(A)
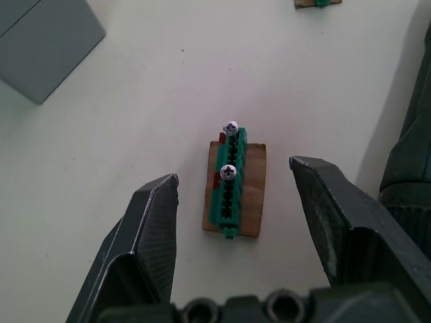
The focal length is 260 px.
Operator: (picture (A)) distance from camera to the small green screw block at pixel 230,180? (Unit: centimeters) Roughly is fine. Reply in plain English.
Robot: The range from the camera to the small green screw block at pixel 230,180 is 11 centimetres.
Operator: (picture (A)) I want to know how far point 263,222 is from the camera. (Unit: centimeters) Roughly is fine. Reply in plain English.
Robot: Point 263,222 lies at roughly 11 centimetres from the camera.
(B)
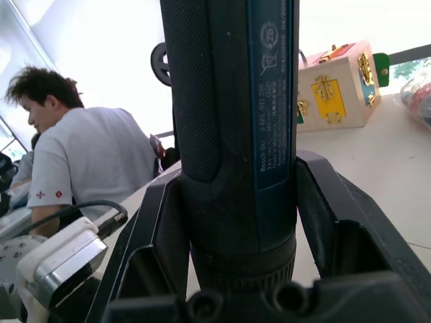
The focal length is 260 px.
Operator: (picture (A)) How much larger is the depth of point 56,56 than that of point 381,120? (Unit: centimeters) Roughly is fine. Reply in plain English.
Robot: The additional distance from the camera to point 56,56, beyond point 381,120, is 3 centimetres.
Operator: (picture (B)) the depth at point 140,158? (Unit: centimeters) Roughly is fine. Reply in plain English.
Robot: Along the camera's viewing axis, point 140,158 is 103 centimetres out.
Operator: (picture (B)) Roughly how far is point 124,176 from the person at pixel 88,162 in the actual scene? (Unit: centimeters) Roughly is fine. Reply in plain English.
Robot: The direct distance between point 124,176 and the person at pixel 88,162 works out to 13 centimetres.
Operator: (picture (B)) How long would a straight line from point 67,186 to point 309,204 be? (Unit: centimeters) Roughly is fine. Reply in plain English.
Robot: The actual distance between point 67,186 and point 309,204 is close to 96 centimetres.
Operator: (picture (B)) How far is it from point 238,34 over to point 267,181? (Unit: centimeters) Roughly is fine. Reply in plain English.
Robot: The Euclidean distance from point 238,34 to point 267,181 measures 4 centimetres.
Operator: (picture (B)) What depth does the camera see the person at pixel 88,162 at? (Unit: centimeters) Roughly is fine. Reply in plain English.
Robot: Judging by eye, the person at pixel 88,162 is 91 centimetres from the camera.
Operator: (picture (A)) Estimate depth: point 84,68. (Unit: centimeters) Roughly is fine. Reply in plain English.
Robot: Point 84,68 has a depth from the camera of 16 centimetres.
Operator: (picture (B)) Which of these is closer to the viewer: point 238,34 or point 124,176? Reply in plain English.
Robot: Comparing point 238,34 with point 124,176, the nearer to the camera is point 238,34.
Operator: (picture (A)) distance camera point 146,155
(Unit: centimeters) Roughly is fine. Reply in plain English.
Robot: From the lens, point 146,155 is about 13 centimetres away.
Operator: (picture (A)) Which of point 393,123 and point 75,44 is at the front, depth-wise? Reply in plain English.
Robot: Of point 393,123 and point 75,44, nearest the camera position is point 393,123.
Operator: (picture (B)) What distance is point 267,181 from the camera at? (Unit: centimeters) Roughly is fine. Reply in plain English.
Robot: The estimated depth of point 267,181 from the camera is 7 centimetres.
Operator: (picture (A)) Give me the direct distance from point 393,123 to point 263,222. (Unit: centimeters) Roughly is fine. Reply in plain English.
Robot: Point 393,123 and point 263,222 are 8 centimetres apart.
